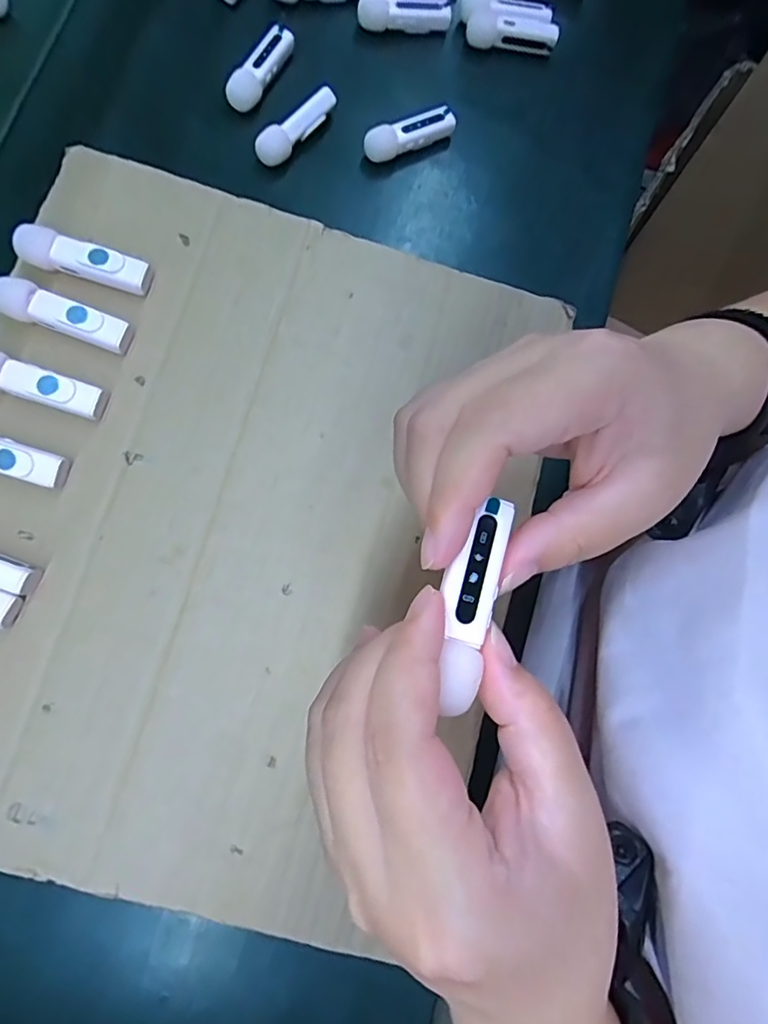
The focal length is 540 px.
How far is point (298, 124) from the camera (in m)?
0.340
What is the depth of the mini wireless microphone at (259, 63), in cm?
35.3
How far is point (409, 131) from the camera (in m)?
0.352
